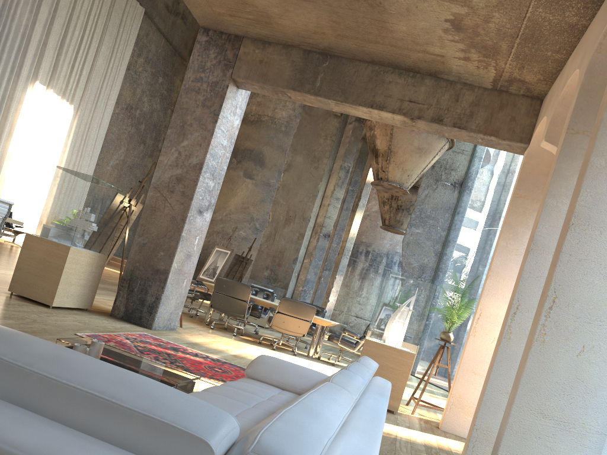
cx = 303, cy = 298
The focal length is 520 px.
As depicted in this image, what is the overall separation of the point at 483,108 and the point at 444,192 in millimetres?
6491

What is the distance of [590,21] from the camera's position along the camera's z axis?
4.32m

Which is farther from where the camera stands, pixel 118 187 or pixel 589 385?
pixel 118 187

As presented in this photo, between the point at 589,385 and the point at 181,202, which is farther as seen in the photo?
the point at 181,202

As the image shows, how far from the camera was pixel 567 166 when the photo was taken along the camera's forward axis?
3935 mm

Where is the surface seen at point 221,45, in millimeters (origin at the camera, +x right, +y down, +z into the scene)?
(-1034, -3184, 6563)

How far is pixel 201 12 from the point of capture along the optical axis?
6.22m

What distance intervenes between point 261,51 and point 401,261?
13.8m

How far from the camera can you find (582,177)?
3.02 metres

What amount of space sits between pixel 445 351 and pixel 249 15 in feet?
133

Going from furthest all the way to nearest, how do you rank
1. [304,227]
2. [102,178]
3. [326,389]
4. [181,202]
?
1. [102,178]
2. [304,227]
3. [181,202]
4. [326,389]

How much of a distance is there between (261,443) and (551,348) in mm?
2593

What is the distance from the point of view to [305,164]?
13462 mm

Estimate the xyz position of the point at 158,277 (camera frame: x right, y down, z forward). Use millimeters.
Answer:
(-1818, -255, 6536)

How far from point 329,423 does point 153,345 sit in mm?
4611

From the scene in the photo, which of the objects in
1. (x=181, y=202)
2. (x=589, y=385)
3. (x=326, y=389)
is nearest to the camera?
(x=326, y=389)

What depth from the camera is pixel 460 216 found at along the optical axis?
79.9 ft

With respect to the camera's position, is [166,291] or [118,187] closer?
[166,291]

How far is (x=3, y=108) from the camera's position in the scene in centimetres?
1343

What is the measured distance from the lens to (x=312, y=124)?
13493 millimetres

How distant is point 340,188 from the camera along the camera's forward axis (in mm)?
12448

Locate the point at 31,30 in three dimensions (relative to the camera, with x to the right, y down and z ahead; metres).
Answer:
(-7.12, -7.00, 13.62)

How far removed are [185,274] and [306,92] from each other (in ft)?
9.10
